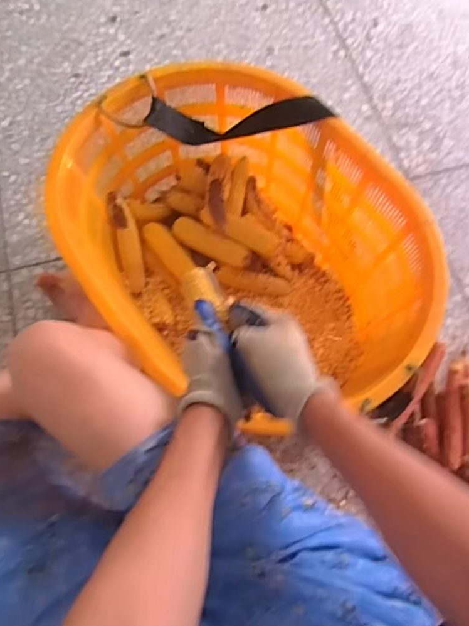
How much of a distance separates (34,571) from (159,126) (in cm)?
69.1

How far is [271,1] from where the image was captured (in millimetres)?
1369

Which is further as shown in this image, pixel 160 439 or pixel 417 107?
pixel 417 107

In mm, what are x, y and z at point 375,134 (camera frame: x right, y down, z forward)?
(358, -451, 1171)

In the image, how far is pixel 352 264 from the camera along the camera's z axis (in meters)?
0.90

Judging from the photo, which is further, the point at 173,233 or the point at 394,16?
the point at 394,16

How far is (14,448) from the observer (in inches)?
20.93

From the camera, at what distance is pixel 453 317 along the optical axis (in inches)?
38.21

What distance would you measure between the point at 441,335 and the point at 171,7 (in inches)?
46.95

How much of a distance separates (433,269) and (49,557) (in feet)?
1.94

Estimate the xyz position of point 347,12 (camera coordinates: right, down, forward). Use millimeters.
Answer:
(328, -864, 1348)

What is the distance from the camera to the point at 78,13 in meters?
1.36

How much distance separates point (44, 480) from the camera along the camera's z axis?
21.21 inches

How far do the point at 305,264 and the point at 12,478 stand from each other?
0.68m

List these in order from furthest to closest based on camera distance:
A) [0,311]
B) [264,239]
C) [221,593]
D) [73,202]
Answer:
[0,311] > [264,239] > [73,202] > [221,593]

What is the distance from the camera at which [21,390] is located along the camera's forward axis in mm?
468

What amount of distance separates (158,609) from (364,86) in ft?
4.23

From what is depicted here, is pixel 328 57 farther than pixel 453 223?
Yes

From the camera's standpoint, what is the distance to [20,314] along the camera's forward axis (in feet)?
3.30

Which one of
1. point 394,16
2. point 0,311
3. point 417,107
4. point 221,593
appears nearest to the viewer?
point 221,593

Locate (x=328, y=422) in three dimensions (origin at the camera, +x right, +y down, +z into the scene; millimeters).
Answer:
(77, 88, 369)

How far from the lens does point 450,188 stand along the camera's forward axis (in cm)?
110.6

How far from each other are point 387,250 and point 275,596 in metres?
0.57
